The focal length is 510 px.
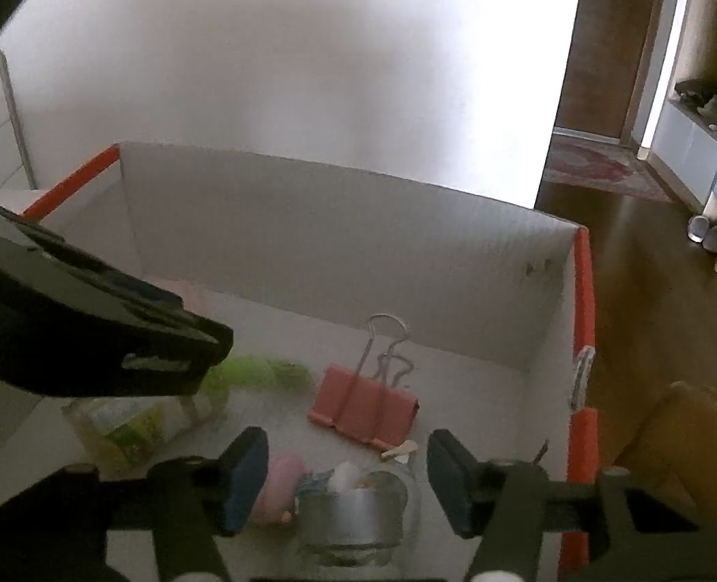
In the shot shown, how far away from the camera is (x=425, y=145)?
106.3 centimetres

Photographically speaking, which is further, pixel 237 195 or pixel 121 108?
pixel 121 108

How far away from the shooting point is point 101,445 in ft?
0.652

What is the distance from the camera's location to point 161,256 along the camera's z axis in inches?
12.61

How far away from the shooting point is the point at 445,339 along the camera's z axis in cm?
29.0

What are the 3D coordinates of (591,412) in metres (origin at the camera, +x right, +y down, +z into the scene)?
(0.073, 0.037, 0.143)

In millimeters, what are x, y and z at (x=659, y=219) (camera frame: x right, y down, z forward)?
(1311, -327, 1927)

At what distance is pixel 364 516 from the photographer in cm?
15.0

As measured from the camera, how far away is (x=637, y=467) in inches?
12.03

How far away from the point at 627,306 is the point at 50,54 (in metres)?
1.754

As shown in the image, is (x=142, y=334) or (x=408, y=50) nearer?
(x=142, y=334)

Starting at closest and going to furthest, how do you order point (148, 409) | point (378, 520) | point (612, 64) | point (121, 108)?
point (378, 520) < point (148, 409) < point (121, 108) < point (612, 64)

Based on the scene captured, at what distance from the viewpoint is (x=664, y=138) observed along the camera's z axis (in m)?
2.172

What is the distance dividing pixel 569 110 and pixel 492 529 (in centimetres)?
275.2

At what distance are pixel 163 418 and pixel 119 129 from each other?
1.029 metres

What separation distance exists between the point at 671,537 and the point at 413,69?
101.3cm

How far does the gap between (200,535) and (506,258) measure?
20.9cm

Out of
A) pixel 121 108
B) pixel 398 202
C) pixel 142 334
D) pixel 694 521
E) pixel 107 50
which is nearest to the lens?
pixel 694 521

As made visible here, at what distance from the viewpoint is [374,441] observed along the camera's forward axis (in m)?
0.240

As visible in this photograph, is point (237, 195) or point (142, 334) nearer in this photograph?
point (142, 334)

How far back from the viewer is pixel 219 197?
279 millimetres

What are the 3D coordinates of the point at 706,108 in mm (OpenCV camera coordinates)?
(1614, -877, 1846)

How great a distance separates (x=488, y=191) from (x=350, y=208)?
93.9 cm
